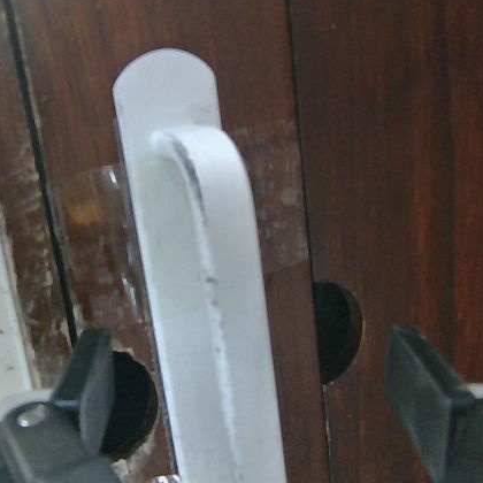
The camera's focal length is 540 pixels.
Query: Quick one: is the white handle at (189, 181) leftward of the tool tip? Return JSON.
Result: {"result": true}
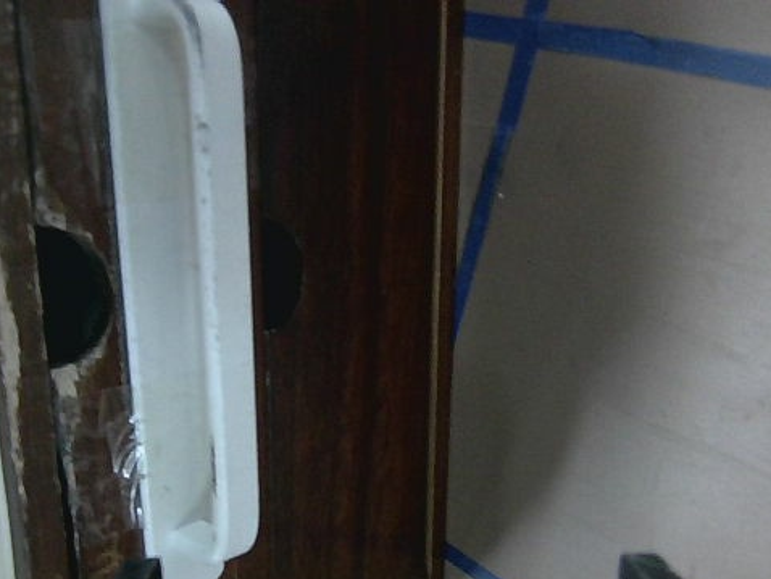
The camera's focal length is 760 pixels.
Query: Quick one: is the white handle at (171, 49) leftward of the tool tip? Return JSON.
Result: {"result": true}
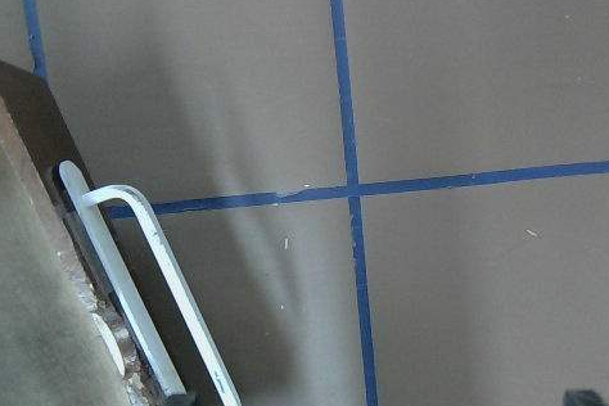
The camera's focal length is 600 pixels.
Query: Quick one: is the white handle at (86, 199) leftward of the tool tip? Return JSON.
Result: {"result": true}
